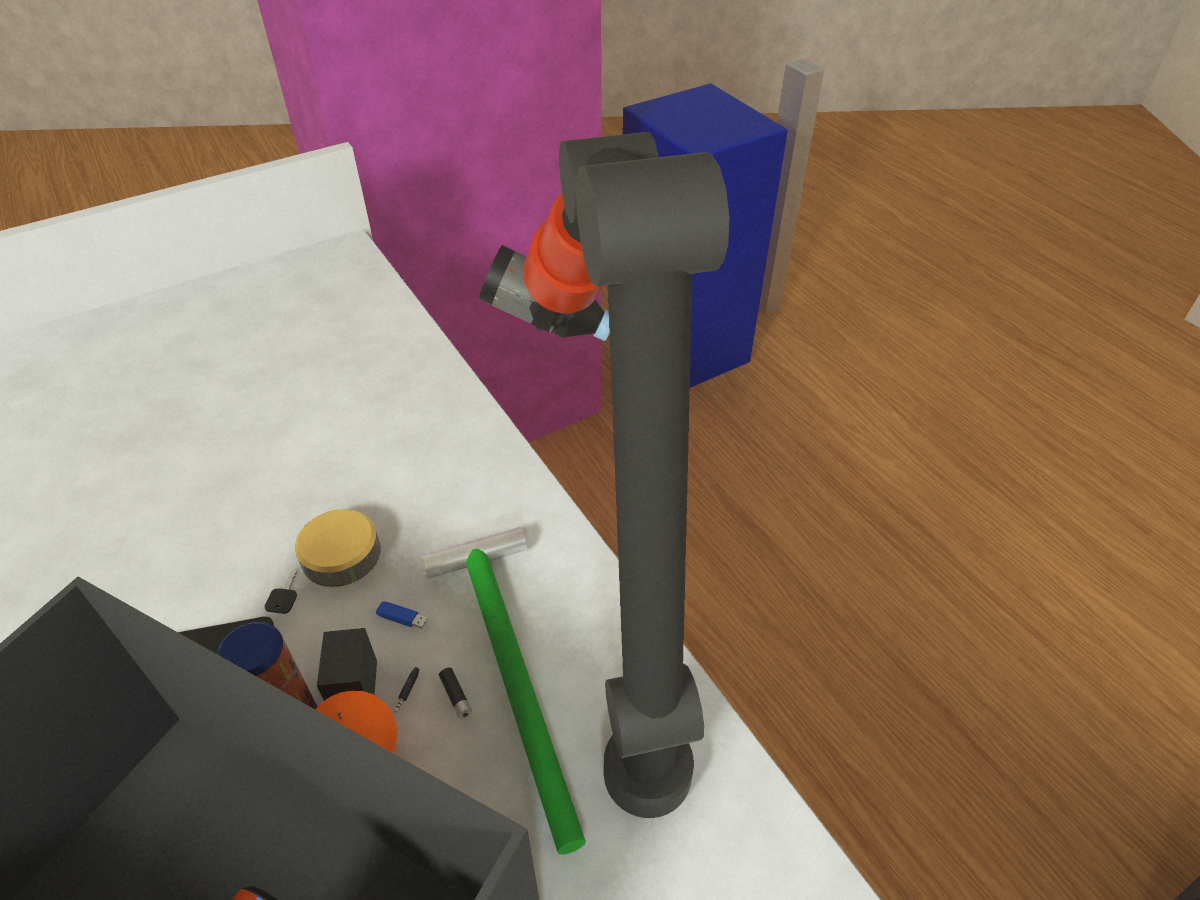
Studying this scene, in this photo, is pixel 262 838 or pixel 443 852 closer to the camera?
pixel 443 852

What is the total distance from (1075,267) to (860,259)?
72.9 centimetres

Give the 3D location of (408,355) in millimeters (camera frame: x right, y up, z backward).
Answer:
(-263, 130, -1171)

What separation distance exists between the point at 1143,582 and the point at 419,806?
2.017 metres

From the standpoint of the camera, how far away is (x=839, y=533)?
6.971 feet

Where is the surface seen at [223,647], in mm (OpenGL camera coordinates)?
(-311, -163, -703)

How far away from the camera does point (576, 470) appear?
2.274 meters

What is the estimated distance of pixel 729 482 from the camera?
224.3 cm

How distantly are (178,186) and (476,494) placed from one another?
66.6 centimetres

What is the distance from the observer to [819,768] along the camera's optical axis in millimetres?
1711

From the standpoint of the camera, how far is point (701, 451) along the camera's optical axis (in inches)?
91.42

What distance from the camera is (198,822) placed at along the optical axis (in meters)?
0.734

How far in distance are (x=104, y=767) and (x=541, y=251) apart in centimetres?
58.5

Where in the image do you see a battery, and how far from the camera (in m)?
[455, 693], 0.805 m

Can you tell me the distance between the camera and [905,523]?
7.042 ft

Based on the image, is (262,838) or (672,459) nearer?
(672,459)

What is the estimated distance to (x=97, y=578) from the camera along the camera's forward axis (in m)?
0.914

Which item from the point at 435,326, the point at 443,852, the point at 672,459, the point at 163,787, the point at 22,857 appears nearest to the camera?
the point at 672,459

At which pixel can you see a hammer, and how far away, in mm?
(514,674), 806 mm
